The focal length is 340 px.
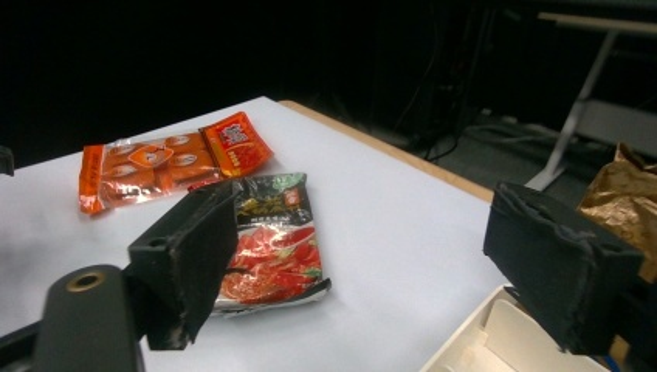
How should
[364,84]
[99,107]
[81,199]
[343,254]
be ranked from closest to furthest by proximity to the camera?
[343,254] → [81,199] → [99,107] → [364,84]

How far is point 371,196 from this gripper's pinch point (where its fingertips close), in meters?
0.347

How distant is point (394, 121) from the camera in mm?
1695

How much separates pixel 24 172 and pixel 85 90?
0.629 m

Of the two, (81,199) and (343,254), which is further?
(81,199)

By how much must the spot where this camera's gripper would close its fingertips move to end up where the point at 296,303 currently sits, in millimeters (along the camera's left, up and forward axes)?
(36, -97, 185)

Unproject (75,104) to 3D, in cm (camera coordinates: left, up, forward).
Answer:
(74.7, 23.9, 98.9)

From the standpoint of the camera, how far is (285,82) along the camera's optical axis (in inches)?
63.86

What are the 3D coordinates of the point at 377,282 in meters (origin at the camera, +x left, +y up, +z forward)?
(-0.050, -0.098, 0.338)

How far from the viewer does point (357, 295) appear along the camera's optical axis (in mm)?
325

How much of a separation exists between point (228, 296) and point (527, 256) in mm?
253

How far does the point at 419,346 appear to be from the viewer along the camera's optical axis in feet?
0.929

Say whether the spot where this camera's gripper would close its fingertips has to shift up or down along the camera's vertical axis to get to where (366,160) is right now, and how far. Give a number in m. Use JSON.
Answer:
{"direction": "up", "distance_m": 0.046}

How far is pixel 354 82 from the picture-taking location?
1646 millimetres

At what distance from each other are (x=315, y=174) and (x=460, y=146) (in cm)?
156.9

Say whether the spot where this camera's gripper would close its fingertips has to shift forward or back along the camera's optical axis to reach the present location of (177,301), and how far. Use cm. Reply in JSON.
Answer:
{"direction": "back", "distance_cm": 4.5}

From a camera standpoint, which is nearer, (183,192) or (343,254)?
(343,254)

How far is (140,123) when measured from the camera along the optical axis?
115.1 cm

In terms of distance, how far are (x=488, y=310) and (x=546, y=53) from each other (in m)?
2.020

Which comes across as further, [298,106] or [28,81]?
[28,81]

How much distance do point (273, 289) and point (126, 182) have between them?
286 mm

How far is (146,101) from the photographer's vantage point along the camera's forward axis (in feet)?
3.740

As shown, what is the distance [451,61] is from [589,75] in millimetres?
675

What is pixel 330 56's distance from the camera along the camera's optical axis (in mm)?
1585

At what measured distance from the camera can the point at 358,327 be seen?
297 mm

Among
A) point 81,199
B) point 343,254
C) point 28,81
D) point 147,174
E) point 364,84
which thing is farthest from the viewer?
point 364,84

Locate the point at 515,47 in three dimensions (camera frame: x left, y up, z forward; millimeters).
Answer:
(-1051, 774, 1873)
